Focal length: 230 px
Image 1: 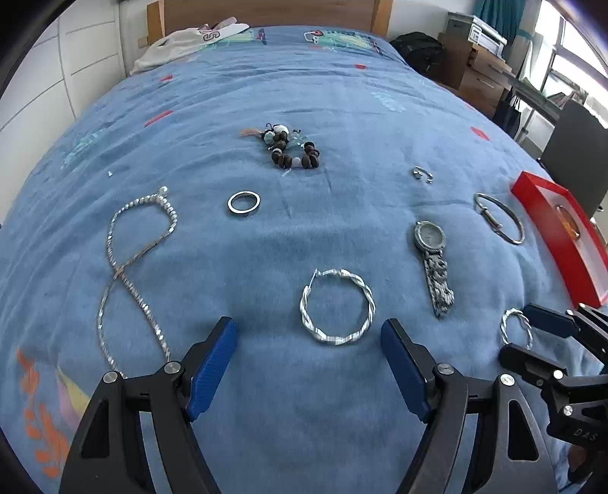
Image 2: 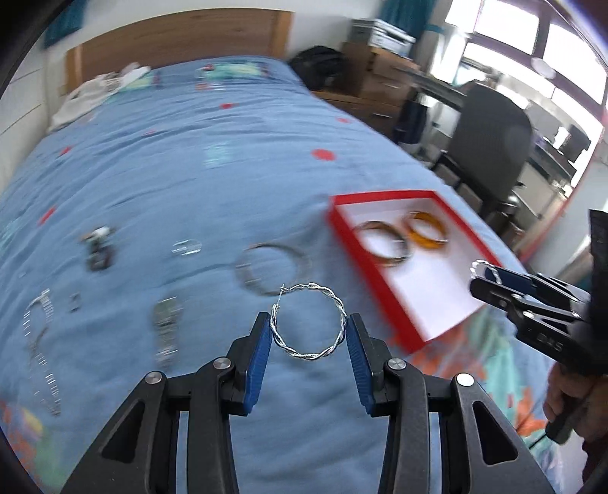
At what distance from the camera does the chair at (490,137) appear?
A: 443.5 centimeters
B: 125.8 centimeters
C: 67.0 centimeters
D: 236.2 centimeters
C
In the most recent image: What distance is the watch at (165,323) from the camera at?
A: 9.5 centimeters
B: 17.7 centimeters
B
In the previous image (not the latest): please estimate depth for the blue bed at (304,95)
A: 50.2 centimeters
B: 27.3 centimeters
B
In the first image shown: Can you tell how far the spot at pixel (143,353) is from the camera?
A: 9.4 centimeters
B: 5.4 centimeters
A
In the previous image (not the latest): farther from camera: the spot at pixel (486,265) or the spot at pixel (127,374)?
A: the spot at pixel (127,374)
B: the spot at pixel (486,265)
B
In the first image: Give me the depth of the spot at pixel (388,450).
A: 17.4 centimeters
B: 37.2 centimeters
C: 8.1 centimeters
C
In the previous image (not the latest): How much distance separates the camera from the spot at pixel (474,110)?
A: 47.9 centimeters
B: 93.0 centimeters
A
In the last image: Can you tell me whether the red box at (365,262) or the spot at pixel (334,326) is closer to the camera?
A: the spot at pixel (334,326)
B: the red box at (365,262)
A
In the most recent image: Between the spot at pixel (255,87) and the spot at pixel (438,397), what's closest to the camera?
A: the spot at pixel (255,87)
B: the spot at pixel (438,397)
B
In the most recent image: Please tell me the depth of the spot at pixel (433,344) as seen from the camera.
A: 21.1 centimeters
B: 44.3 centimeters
A
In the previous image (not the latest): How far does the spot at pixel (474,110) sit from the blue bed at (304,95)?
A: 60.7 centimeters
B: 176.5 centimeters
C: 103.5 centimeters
A
